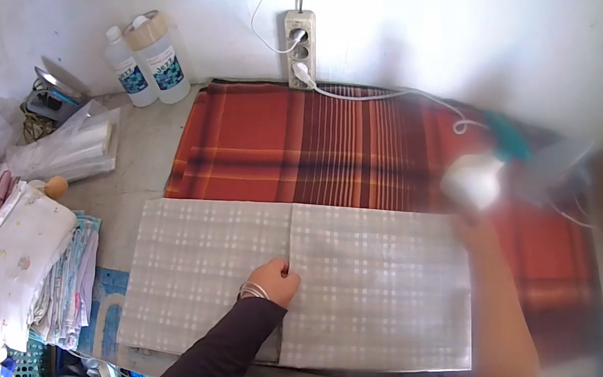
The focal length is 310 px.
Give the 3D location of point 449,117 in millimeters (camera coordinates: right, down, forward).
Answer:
(347, -181, 672)

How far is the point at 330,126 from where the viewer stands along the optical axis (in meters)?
0.655

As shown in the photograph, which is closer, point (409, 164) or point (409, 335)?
point (409, 335)

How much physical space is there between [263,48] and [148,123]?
326mm

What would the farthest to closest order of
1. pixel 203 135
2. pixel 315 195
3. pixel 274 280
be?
pixel 203 135, pixel 315 195, pixel 274 280

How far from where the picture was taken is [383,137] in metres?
0.644

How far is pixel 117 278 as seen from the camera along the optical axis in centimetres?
51.4

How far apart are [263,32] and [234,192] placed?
35.0 centimetres

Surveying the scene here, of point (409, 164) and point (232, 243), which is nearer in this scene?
point (232, 243)

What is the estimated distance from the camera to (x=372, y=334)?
0.445 meters

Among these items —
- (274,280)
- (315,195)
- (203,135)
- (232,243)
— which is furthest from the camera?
(203,135)

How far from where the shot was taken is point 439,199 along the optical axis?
569 mm

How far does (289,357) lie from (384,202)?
32.5 centimetres

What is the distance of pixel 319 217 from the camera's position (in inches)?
21.12

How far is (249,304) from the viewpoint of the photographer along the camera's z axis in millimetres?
392

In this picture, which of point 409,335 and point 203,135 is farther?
point 203,135

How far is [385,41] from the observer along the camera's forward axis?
605mm

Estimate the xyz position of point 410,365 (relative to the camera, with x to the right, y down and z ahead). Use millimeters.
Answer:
(171, 269, 407)

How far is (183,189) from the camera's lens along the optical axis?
0.592m

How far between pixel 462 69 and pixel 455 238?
0.399 metres

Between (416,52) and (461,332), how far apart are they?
574 mm

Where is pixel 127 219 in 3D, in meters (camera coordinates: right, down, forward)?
(-0.357, 0.050, 0.568)

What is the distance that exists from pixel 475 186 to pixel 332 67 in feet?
1.332
